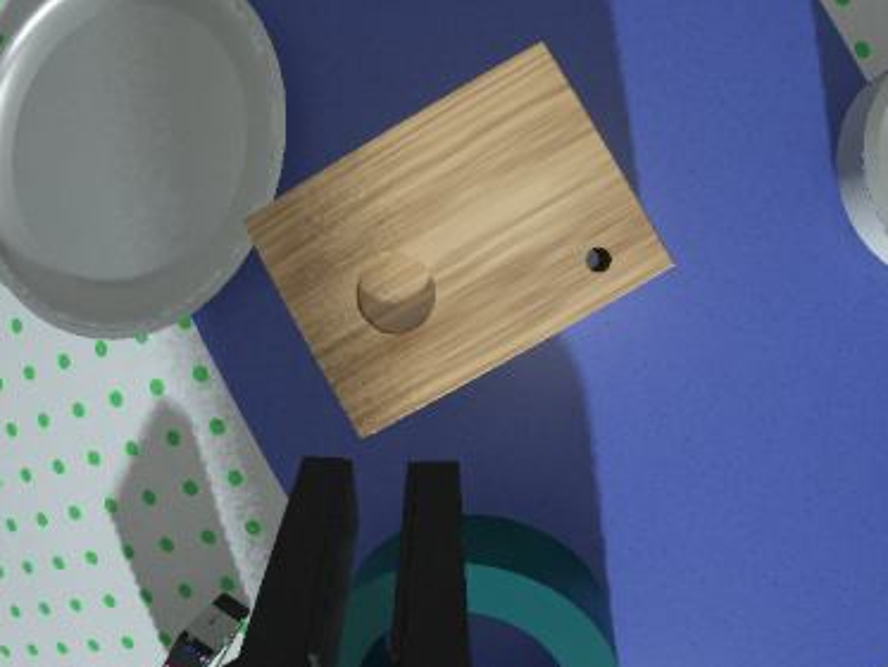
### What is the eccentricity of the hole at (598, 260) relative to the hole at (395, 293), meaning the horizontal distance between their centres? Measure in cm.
6

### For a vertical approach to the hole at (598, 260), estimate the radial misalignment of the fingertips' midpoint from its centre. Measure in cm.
6

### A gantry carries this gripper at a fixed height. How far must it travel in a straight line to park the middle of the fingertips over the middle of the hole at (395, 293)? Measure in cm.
3

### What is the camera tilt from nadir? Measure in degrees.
10

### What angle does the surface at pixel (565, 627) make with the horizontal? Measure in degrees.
0

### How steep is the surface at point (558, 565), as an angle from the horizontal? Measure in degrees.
90

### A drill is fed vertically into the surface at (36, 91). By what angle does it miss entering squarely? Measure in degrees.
2

